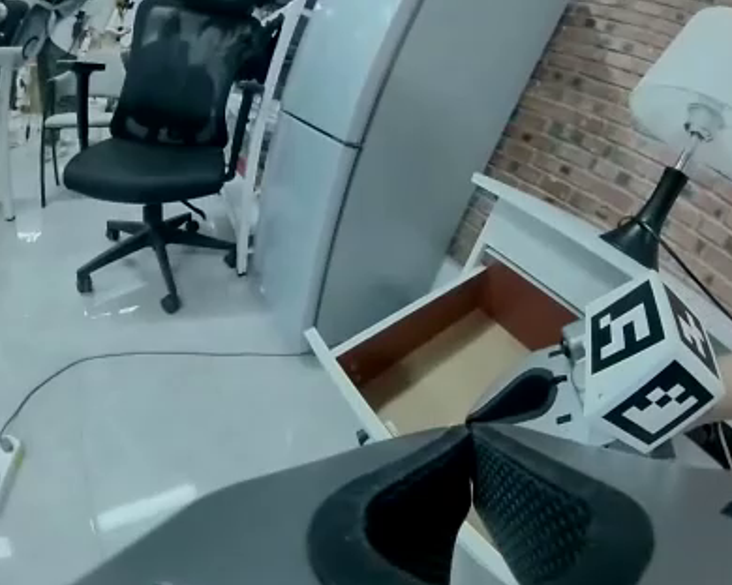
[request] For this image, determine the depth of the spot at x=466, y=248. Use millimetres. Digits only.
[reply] 1061
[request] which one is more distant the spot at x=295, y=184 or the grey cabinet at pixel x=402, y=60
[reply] spot at x=295, y=184
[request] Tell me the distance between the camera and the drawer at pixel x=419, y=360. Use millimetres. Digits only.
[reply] 430
